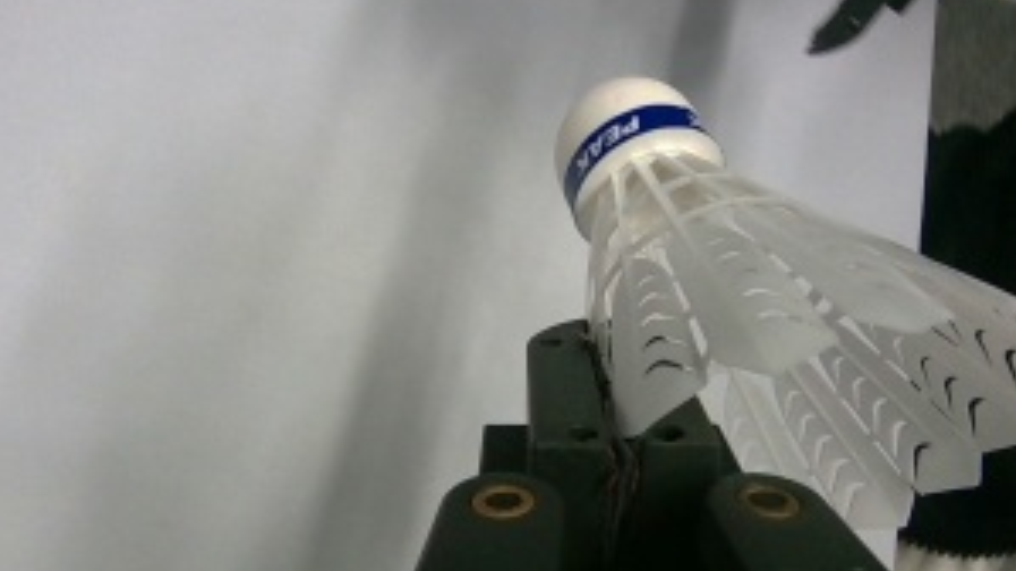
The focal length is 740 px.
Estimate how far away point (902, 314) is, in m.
0.075
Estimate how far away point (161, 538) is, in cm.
18.9
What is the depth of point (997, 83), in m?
1.095
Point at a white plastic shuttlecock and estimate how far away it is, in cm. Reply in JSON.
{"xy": [891, 365], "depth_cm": 8.8}
